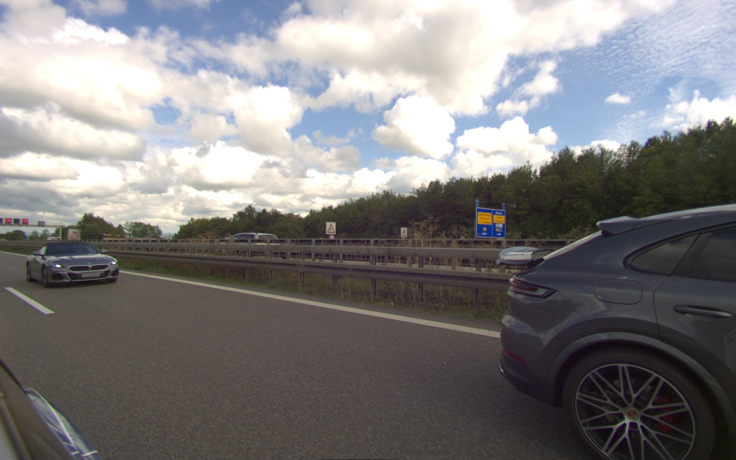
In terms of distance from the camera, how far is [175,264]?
17.9 metres

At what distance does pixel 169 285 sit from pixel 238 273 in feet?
8.33

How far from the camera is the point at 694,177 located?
44.0 metres

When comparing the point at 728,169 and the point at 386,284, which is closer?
the point at 386,284

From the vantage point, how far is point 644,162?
5518 centimetres

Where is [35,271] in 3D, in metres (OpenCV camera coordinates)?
(-10.99, 1.39, 12.85)

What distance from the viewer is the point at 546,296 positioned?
8.15ft

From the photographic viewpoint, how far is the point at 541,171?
69.5 m

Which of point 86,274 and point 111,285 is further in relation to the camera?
point 86,274

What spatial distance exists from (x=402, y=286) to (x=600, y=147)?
73719 millimetres

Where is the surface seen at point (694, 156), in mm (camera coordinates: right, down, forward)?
(41686, -8801, 48034)

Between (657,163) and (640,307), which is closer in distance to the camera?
(640,307)

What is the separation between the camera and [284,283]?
1151 centimetres

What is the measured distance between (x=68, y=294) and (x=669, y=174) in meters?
62.3

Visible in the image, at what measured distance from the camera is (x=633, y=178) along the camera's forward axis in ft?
176

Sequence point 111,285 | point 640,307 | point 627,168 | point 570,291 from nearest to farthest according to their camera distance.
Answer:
point 640,307, point 570,291, point 111,285, point 627,168

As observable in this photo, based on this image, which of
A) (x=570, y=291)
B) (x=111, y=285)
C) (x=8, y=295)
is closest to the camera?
(x=570, y=291)

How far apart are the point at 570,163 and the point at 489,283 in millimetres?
74175

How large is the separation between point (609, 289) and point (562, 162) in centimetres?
7457

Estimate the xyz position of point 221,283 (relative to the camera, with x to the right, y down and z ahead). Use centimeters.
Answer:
(-434, 164, 1182)

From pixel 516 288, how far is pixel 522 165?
7487 cm

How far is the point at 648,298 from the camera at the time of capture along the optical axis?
2195 mm

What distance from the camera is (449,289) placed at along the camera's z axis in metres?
8.84
